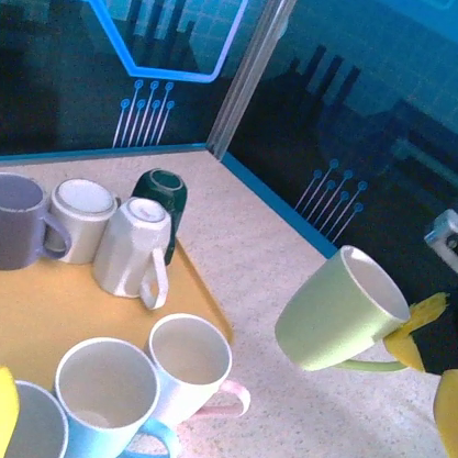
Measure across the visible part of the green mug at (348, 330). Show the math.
True size: about 11.6 cm
Edge pixels: (308, 371), (395, 284)
Apparent size = sqrt((395 - 308)^2 + (371 - 284)^2) = 123 px
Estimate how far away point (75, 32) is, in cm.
63.5
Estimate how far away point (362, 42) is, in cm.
77.0
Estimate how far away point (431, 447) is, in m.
0.557
